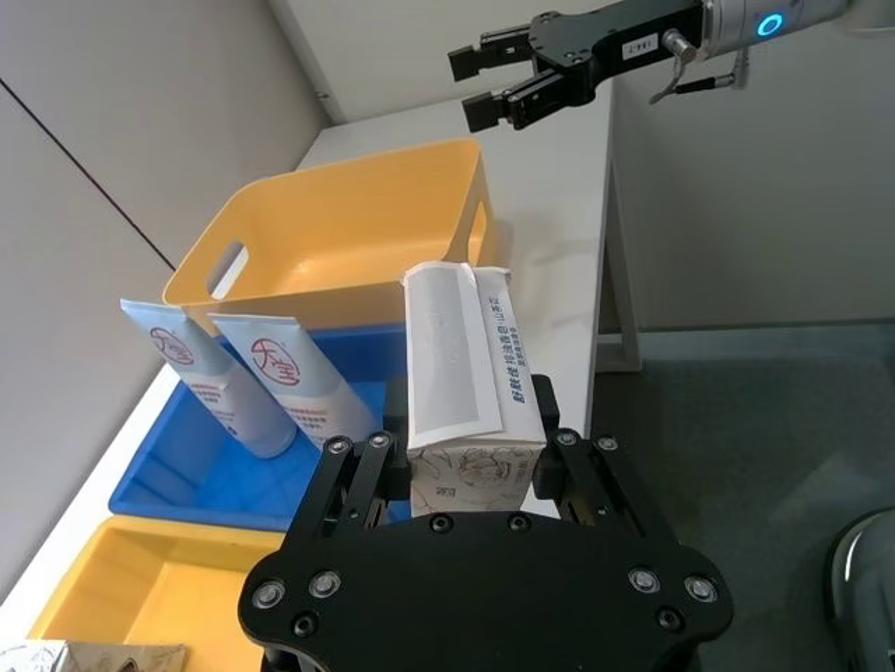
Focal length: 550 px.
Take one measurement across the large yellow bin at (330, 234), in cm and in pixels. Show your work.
Actual size: about 30.3 cm
Opposite edges: (169, 282), (491, 216)
Apparent size = sqrt((491 - 169)^2 + (282 - 216)^2) = 329 px
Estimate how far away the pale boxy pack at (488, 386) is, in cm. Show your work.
Actual size: about 3.4 cm
Opposite edges: (409, 388), (532, 386)
Apparent size = sqrt((532 - 409)^2 + (388 - 386)^2) = 123 px
Depth = focal length * actual size / apparent size = 550 * 3.4 / 123 = 15.2 cm
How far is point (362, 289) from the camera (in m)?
0.436
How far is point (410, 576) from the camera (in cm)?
10.1
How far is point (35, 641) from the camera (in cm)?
31.4
